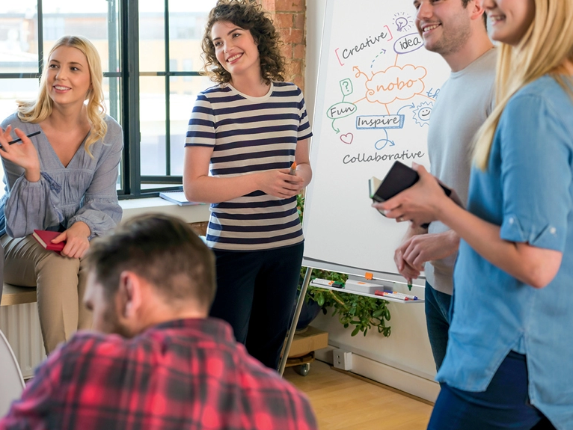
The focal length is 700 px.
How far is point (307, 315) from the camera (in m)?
3.510
